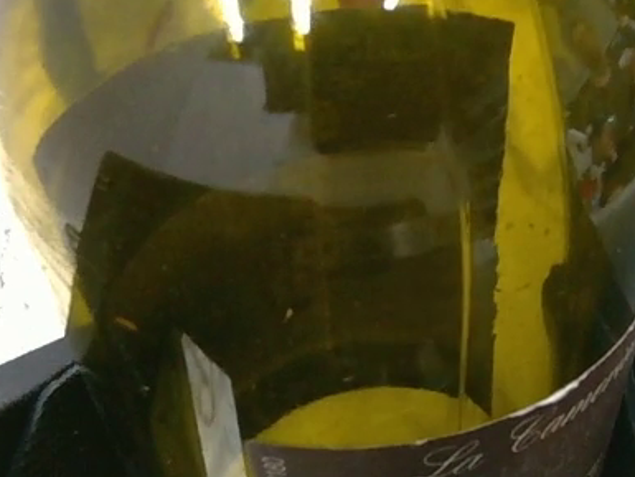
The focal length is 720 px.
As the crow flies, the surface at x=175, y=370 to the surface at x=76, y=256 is 0.016 m.
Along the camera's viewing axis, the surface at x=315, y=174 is 0.064 m out.
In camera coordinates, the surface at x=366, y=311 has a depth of 0.069 m.
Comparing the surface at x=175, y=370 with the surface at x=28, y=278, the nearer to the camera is the surface at x=175, y=370.
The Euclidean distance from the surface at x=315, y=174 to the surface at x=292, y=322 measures 0.015 m.
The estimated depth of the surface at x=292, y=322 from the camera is 0.070 m.
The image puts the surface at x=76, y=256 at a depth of 0.078 m.
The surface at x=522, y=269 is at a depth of 0.069 m.
